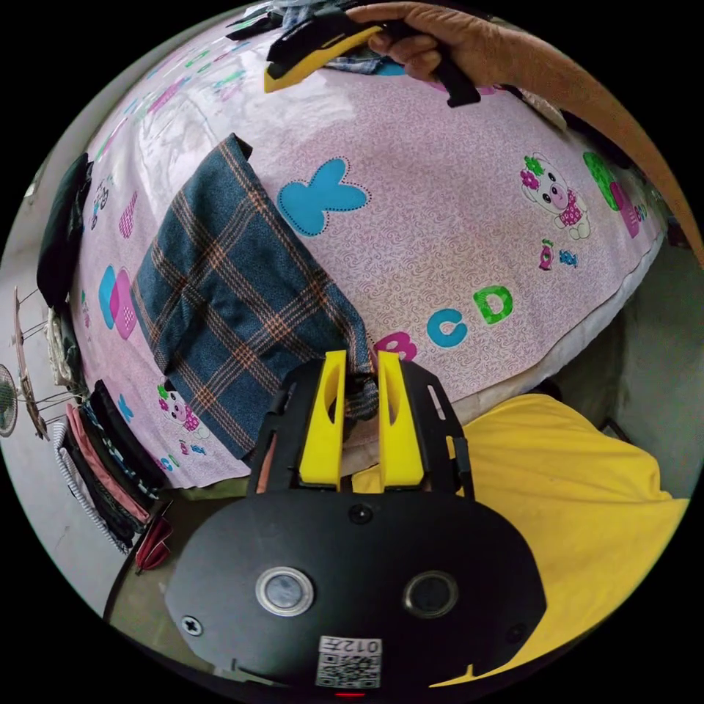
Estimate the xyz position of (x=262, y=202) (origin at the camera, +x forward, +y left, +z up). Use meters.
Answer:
(0.193, 0.115, 0.192)

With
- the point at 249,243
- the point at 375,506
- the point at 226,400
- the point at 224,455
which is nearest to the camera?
the point at 375,506

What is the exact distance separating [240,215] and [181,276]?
117 mm

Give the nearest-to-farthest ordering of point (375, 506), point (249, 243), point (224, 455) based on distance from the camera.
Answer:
point (375, 506) < point (249, 243) < point (224, 455)

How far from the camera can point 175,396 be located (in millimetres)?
369

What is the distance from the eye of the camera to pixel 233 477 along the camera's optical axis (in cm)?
43.5

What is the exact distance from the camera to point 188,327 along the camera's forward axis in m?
0.230

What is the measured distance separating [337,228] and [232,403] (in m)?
0.288

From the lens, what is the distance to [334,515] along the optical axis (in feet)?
0.152

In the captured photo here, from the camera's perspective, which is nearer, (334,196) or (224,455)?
(334,196)

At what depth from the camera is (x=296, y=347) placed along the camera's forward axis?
242mm

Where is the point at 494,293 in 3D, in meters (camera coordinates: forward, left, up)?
(0.245, -0.197, 0.092)

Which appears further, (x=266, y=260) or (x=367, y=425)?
(x=367, y=425)

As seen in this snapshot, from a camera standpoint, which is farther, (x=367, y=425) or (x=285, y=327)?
(x=367, y=425)

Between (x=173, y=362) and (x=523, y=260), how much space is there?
21.76 inches

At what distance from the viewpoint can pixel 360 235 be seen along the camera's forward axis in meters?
0.243

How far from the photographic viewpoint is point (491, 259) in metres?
0.233

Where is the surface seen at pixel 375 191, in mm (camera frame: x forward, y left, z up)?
(224, -26, 228)

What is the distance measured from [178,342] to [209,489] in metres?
0.562

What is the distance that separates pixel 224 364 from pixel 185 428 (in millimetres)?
338

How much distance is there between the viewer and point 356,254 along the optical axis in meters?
0.251

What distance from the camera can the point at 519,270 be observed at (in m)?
0.230

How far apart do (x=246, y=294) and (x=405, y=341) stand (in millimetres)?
217
